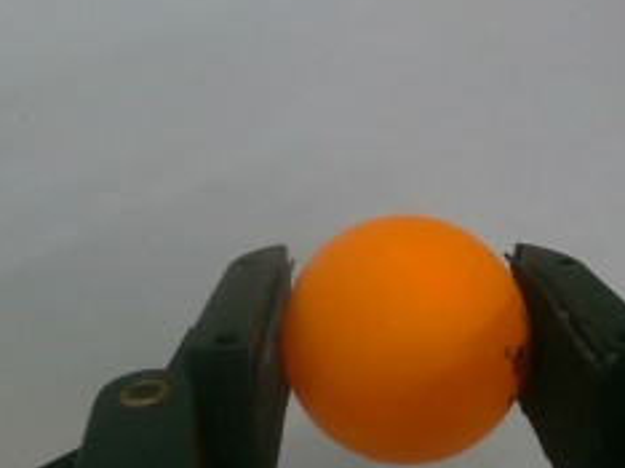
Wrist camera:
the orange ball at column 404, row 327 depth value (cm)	8
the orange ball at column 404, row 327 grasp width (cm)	4
